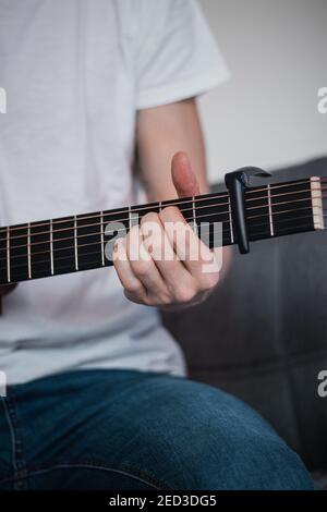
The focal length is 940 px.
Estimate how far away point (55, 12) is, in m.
1.163
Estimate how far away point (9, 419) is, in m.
1.095
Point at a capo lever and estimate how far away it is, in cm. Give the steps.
Position in the image: (239, 200)
Opposite edges: (240, 252), (243, 167)
Size in the image = √((243 − 240)² + (252 − 167)²) = 85 px
True size ≈ 8.2 cm
Distance from the camera = focal length × true size ÷ size in the image = 940 × 8.2 ÷ 85 = 90.7 cm
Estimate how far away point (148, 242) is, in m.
0.946
